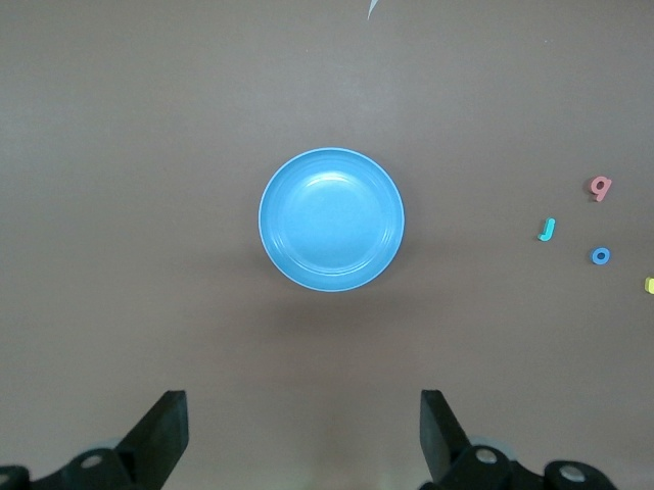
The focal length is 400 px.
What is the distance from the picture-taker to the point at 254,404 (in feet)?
2.046

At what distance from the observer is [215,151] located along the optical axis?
543mm

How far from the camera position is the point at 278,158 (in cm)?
54.4

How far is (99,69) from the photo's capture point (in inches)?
20.57

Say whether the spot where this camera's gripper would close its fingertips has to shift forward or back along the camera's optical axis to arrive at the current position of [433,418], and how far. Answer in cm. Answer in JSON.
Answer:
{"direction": "back", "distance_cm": 3.5}

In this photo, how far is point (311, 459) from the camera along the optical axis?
64.4cm

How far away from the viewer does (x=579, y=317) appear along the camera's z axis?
1.921ft

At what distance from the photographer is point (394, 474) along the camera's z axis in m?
0.647

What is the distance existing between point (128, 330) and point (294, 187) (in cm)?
33.8

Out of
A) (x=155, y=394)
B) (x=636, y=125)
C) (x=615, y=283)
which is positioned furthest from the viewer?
(x=155, y=394)

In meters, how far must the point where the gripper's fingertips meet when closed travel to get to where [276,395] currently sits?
0.490

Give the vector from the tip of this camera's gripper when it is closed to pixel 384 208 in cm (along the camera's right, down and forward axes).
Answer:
(8.5, -11.8, 38.0)

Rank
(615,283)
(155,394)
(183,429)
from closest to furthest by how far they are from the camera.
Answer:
(183,429)
(615,283)
(155,394)

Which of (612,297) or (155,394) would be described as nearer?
(612,297)

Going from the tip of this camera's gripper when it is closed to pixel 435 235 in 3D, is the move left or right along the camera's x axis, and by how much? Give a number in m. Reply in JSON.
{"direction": "right", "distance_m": 0.161}

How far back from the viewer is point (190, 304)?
59.0cm

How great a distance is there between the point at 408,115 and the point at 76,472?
1.704ft

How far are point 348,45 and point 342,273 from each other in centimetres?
30.3

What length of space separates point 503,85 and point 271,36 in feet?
1.020

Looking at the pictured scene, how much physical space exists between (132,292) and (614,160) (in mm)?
711

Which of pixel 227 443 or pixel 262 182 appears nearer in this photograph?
pixel 262 182

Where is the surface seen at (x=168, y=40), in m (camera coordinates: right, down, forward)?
(-0.212, -0.274, 0.513)

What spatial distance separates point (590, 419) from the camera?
24.36 inches

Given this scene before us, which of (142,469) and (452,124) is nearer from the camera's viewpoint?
(142,469)

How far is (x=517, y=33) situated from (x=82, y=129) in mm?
594

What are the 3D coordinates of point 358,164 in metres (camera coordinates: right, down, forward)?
(0.037, -0.113, 0.531)

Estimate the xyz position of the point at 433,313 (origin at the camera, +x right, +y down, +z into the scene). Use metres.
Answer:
(0.154, 0.096, 0.587)
